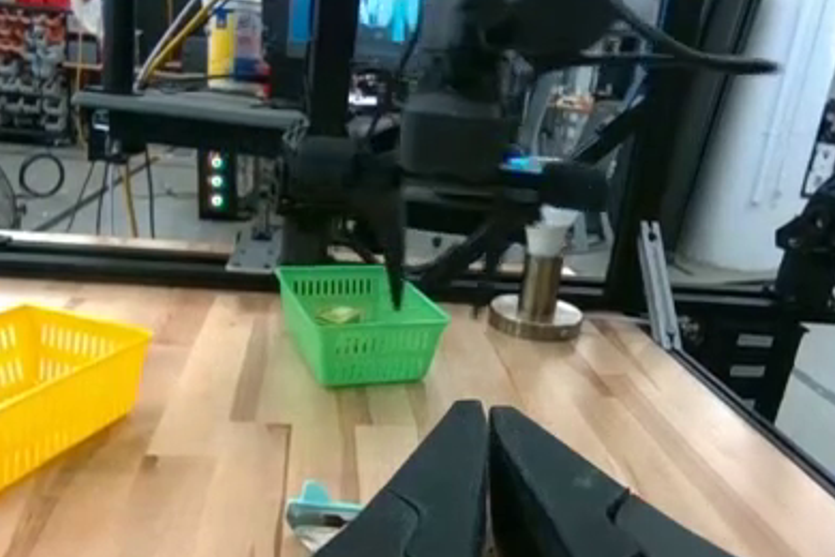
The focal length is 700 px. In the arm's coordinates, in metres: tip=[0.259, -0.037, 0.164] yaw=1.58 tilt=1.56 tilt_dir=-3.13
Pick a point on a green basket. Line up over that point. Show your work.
Green basket: pixel (377, 350)
Where the gripper would land: below the image
Offset right in the image ≈ -0.031 m
Offset up in the image ≈ 0.413 m
Image right, in the arm's axes = (cos(yaw), sin(yaw)) = (cos(1.58), sin(1.58)) = (-0.009, 1.000)
Image up, in the arm's axes = (-sin(yaw), cos(yaw)) = (-1.000, -0.009)
Move = offset right × image right + offset up × image up = -0.031 × (-0.009, 1.000) + 0.413 × (-1.000, -0.009) = (-0.413, -0.035) m
New position = tip + move = (0.259, -0.037) + (-0.413, -0.035) = (-0.154, -0.072) m
Length of the move = √((-0.413)² + (-0.035)²) = 0.414 m
Lined up before moving (within 0.02 m)? 0.414 ≥ 0.02, so no
